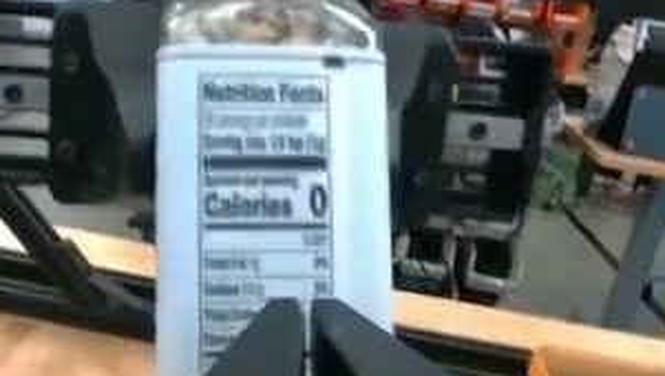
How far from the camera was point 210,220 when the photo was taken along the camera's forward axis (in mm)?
118

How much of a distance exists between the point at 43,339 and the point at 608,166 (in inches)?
70.35

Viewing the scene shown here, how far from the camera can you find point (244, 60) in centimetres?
12.2

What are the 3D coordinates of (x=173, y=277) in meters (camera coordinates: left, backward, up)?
(0.027, -0.118, -0.015)

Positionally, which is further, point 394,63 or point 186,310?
point 394,63

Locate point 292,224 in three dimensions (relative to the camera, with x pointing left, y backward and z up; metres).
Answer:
(0.007, -0.121, -0.006)

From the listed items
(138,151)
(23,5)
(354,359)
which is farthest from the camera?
(23,5)

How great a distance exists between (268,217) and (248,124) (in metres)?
0.016

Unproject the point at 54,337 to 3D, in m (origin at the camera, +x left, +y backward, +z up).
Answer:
(0.208, -0.507, -0.112)

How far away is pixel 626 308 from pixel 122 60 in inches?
99.88

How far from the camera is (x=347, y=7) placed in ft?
0.440

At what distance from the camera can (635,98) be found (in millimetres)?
2010

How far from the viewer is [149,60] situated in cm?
18.4

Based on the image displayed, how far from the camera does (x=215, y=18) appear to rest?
125 millimetres

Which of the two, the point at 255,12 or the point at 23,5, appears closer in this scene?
the point at 255,12

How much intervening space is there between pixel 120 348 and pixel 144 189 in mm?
409

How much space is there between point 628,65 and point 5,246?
184.6cm

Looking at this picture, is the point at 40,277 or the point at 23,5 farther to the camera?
the point at 40,277

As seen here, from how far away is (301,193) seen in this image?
0.401 ft

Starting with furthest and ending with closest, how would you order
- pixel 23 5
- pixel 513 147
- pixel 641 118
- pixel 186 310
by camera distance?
pixel 641 118, pixel 513 147, pixel 23 5, pixel 186 310

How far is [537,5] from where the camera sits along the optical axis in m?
2.003

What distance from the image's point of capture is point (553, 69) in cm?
22.5
